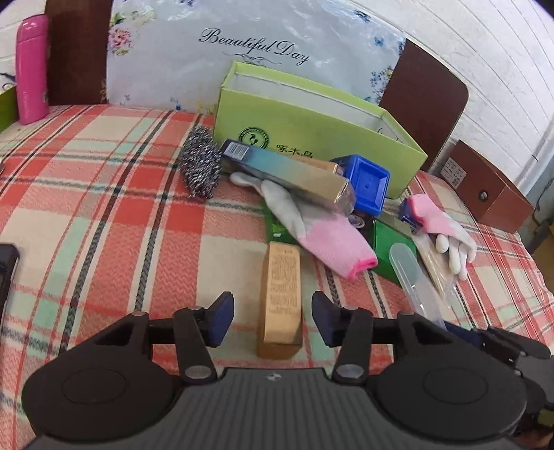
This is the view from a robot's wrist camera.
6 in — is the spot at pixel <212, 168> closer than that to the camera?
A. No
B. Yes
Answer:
A
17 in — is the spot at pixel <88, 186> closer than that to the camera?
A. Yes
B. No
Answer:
A
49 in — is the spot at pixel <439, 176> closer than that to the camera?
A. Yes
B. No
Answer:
A
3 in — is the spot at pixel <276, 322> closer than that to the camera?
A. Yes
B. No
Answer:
B
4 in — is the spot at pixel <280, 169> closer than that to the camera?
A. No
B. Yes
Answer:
A
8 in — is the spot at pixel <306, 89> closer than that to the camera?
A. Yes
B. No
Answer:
B
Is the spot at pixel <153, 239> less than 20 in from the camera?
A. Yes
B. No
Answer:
A
